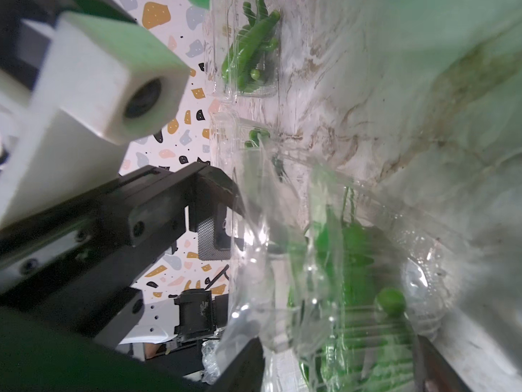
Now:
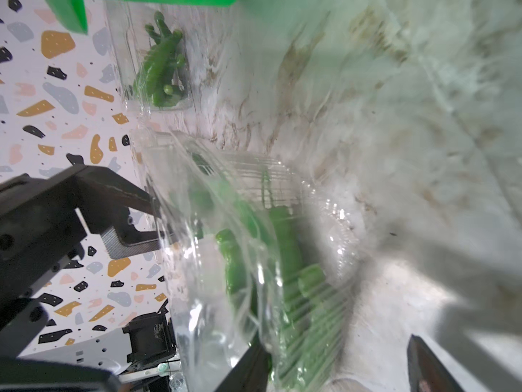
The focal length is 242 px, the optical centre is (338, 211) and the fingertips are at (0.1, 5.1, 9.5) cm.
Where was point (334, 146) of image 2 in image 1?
out of view
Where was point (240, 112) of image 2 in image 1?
[346, 118]
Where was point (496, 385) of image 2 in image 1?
out of view
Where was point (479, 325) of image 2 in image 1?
out of view
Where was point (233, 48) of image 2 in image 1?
[354, 39]
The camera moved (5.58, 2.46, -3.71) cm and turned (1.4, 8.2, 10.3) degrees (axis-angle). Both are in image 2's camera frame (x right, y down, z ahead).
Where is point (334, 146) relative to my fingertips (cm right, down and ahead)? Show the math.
Match in image 1: out of view, so can't triangulate
Depth by eye ≈ 12.6 cm
Right of the camera ≈ -0.2 cm
Down from the camera ≈ -3.2 cm
Offset = (right, down, depth) - fingertips = (-0.2, -3.2, 12.6) - (0.1, 5.1, 9.5) = (-0.3, -8.3, 3.1) cm
Between the fingers? no
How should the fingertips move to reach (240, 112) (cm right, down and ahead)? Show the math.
Match in image 1: (346, 118)
Lens distortion: small
Without the rotation = (346, 118) rotated by (-1.4, -8.2, -10.3) degrees = (295, 127)
Parallax in x = 295 - 240 = 55 px
Pixels from centre = 295 - 338 = -43 px
Depth = (focal length · move right - pixels from centre · move ahead) / parallax = (242 · 5.58 - (-43) · (-3.71)) / 55 = (1350.36 - 159.53) / 55 = 1190.83 / 55 = 21.7 cm
Right of the camera ≈ -8.7 cm
Down from the camera ≈ -8.3 cm
Offset = (right, down, depth) - fingertips = (-8.7, -8.3, 21.7) - (0.1, 5.1, 9.5) = (-8.8, -13.4, 12.2) cm
Between the fingers? no
